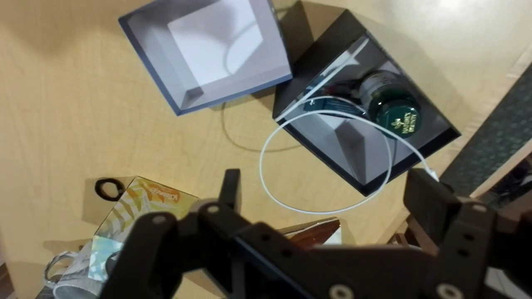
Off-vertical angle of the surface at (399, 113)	75°
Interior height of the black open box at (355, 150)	10.4 centimeters
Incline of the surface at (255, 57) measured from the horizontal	1°
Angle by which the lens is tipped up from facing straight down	34°
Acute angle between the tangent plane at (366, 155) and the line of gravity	0°
